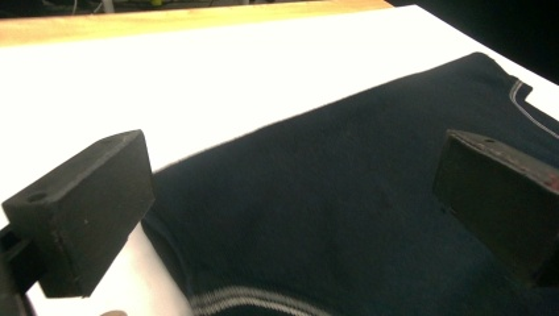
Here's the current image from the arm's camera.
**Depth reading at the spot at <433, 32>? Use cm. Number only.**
54.0

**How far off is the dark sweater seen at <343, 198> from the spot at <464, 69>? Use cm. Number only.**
31.8

